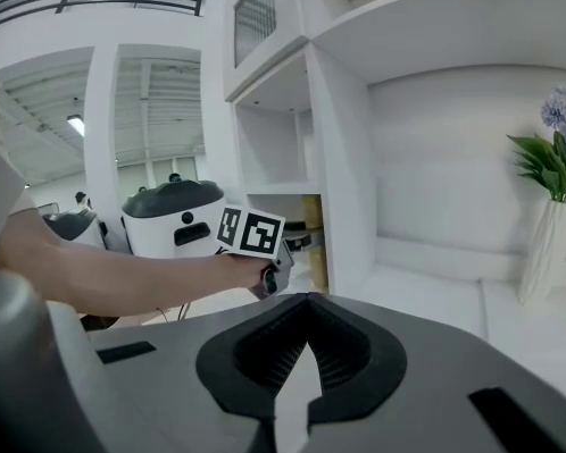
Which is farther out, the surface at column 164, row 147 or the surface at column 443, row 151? the surface at column 164, row 147
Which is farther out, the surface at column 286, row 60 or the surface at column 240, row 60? the surface at column 240, row 60
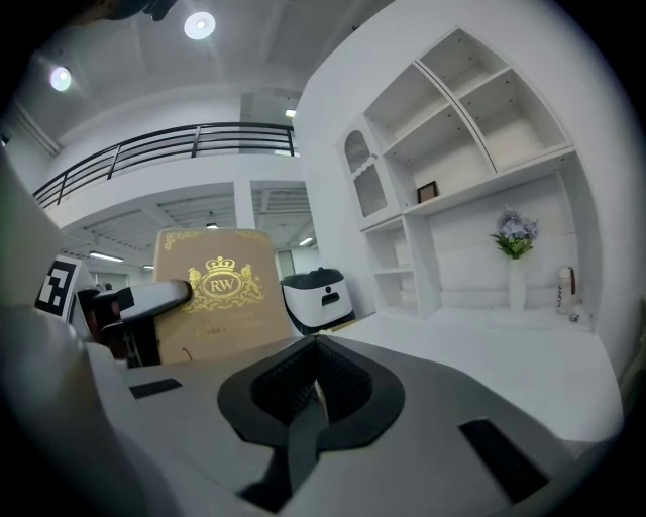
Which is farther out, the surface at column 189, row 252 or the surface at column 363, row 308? the surface at column 363, row 308
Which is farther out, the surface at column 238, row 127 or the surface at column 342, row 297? the surface at column 238, row 127
